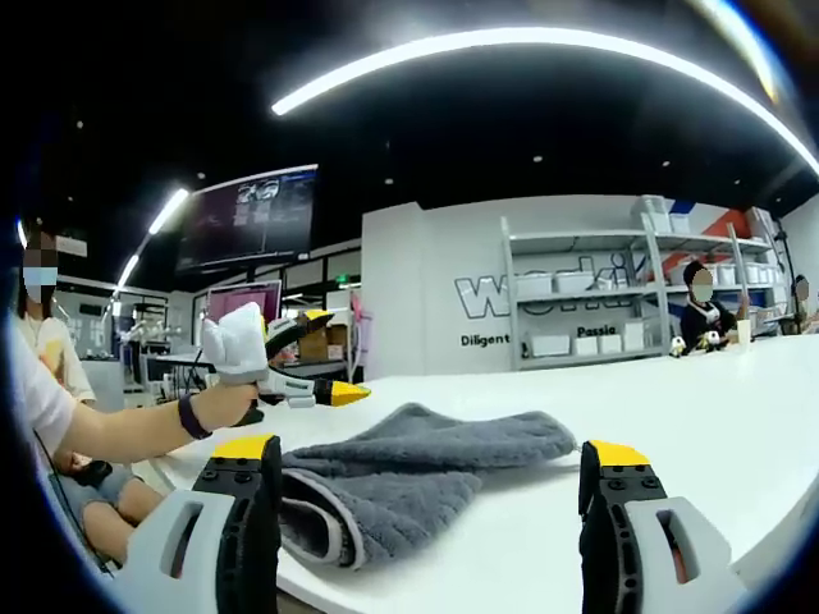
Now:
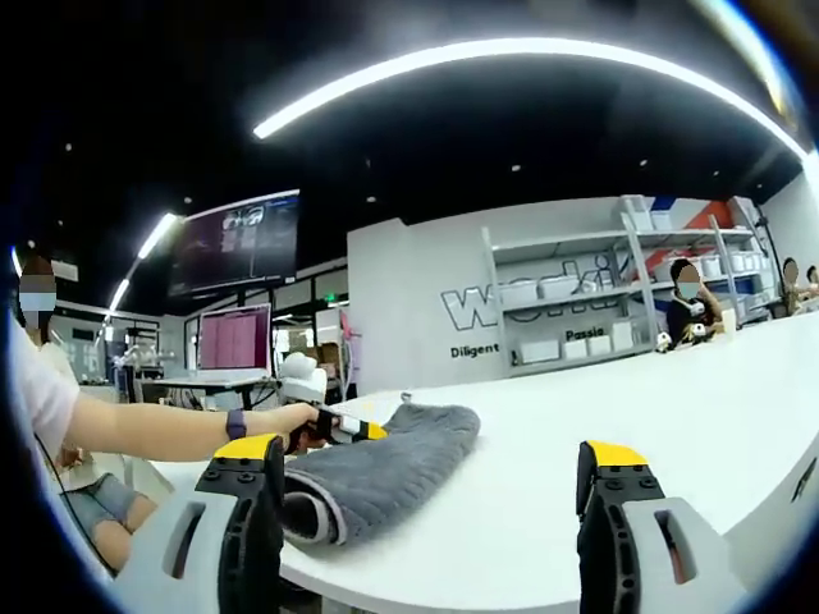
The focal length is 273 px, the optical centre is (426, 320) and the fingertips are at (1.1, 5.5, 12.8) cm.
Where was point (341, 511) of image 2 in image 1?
[358, 528]
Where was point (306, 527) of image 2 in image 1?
[314, 543]
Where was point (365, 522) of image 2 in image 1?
[385, 541]
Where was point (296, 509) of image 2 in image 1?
[302, 520]
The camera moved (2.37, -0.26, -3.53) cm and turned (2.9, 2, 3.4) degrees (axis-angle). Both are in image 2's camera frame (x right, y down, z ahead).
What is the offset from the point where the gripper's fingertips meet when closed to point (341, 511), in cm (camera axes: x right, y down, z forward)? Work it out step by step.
Match in image 1: (358, 528)
Lens distortion: too large to triangulate
Depth by eye ~ 15.3 cm
Right of the camera ~ -6.1 cm
Down from the camera ~ 13.7 cm
From the fingertips = (right, down, depth) - fingertips = (-6.1, 13.7, 15.3) - (1.1, 5.5, 12.8) = (-7.2, 8.2, 2.5) cm
Between the fingers? no
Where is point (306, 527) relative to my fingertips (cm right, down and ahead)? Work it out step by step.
Match in image 1: (314, 543)
Lens distortion: too large to triangulate
Depth by eye ~ 16.0 cm
Right of the camera ~ -9.9 cm
Down from the camera ~ 17.3 cm
From the fingertips = (right, down, depth) - fingertips = (-9.9, 17.3, 16.0) - (1.1, 5.5, 12.8) = (-11.0, 11.8, 3.2) cm
Between the fingers? no
